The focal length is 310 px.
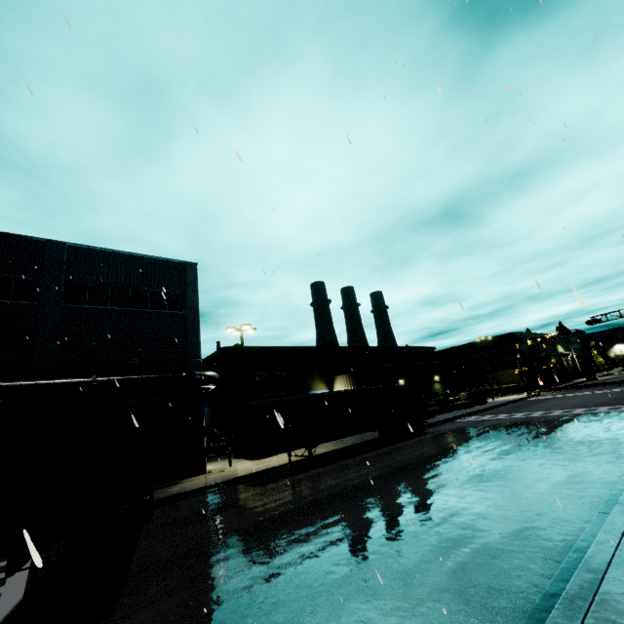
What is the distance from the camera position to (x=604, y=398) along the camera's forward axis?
29.6 meters

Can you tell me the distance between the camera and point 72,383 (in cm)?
1631

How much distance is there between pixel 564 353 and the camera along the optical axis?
69.2m

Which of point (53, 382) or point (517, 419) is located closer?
point (53, 382)

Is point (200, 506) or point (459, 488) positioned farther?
point (200, 506)

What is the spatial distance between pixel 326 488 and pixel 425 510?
504 centimetres

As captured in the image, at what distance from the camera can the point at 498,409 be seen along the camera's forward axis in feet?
115

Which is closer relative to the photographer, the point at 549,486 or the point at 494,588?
the point at 494,588

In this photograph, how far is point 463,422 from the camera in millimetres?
27781

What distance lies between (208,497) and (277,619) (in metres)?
10.9

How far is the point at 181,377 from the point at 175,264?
880 cm

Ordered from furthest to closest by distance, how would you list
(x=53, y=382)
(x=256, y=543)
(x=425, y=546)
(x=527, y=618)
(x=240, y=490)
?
(x=53, y=382), (x=240, y=490), (x=256, y=543), (x=425, y=546), (x=527, y=618)

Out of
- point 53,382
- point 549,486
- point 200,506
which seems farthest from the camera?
point 53,382

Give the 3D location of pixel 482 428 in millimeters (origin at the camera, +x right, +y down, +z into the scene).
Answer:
(12355, 8461, 22656)

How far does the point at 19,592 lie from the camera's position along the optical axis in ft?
25.4

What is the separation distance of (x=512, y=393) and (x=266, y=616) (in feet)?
199

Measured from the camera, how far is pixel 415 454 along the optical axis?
55.6 feet

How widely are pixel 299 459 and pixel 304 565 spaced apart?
519 inches

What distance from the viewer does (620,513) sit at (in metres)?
6.36

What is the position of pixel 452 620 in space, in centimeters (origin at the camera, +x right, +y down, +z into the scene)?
(207, 452, 457)

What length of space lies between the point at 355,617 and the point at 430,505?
5195mm

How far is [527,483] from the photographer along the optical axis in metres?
9.84

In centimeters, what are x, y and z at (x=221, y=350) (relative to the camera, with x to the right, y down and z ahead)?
(-980, 419, 3391)
